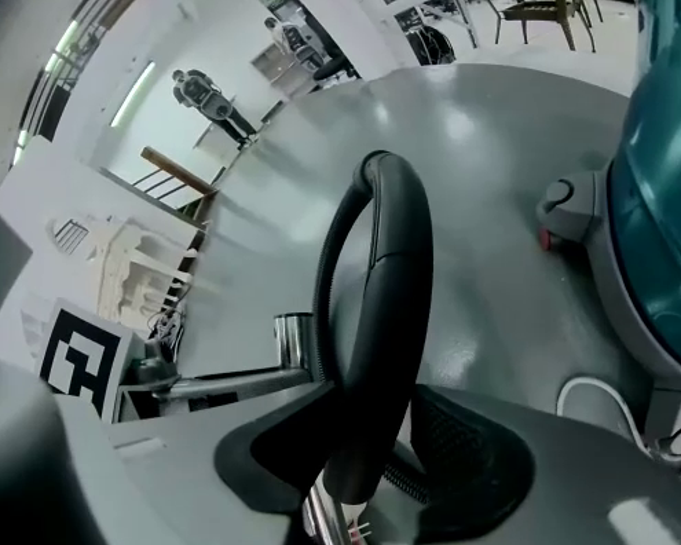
Operator: Out of the spot at <209, 163> and the spot at <511, 397>, which is closer in?
Robot: spot at <511, 397>
Operator: Out of the spot at <208, 157> and the spot at <198, 267>, which is closer in?
Robot: spot at <198, 267>
Operator: Out of the spot at <534, 147> and the spot at <238, 321>, which is closer in?
Robot: spot at <534, 147>
Operator: What's the z-distance of the spot at <193, 388> from the camera in meters? Roughly is fine. Number only.
Robot: 0.10
